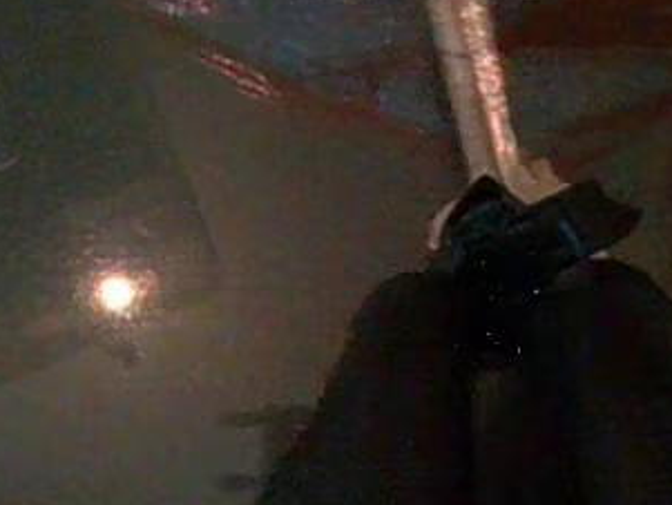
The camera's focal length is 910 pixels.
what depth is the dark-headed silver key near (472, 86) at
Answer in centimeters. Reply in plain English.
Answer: 12.9 cm from the camera.
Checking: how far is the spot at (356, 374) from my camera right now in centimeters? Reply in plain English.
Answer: Depth: 7.4 cm.
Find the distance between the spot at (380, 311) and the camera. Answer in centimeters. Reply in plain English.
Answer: 8.1 cm.
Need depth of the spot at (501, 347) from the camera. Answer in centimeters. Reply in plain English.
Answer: That's 9.0 cm.
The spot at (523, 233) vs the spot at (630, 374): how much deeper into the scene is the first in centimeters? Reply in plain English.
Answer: 2.1 cm, approximately.
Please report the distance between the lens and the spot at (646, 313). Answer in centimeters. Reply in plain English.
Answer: 7.9 cm or so.
